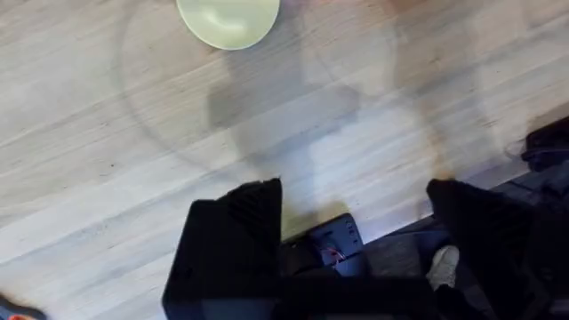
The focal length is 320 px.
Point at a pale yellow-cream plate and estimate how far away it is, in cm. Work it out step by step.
Location: (228, 17)
Opposite edges: (186, 25), (273, 25)
Size in pixels = 273 - 186 = 87 px
Physical size ~ 10.0 cm
Depth = focal length * physical size / size in pixels = 320 * 10.0 / 87 = 36.8 cm
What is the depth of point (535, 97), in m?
0.48
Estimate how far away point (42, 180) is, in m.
0.41
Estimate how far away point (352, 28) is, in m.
0.40
